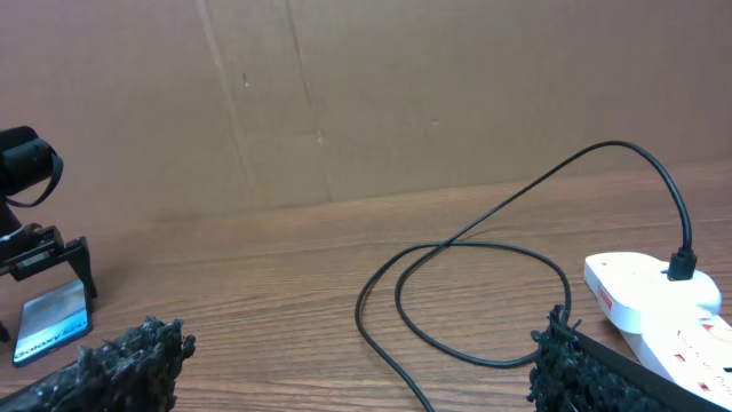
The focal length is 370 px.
- Which half of the picture (right or left) would you mask so that the black plug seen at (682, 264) stays visible?
1: right
2: left
- 2
- Turned upside down by a half turn, would the image show the black plug in its left half?
1: yes
2: no
- 1
